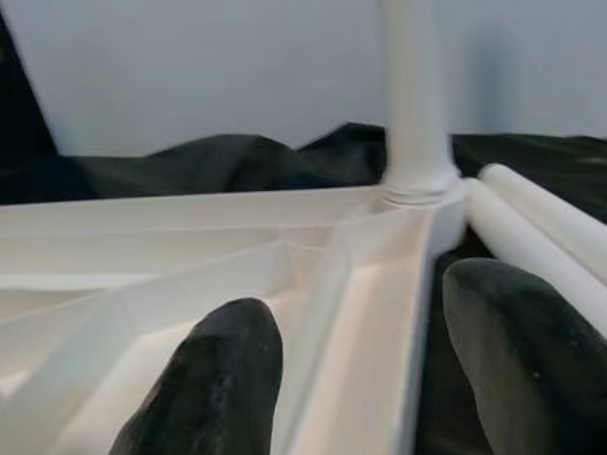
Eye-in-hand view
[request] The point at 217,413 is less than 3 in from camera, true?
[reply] yes
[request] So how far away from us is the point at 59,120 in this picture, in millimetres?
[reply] Somewhere near 801 mm.
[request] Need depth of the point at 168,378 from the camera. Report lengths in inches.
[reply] It's 2.8 in away.
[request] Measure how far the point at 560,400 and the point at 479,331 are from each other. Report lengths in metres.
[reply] Roughly 0.021 m in a straight line.
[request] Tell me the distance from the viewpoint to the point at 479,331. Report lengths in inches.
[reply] That's 3.2 in.
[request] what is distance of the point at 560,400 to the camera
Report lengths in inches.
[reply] Its depth is about 2.4 in.
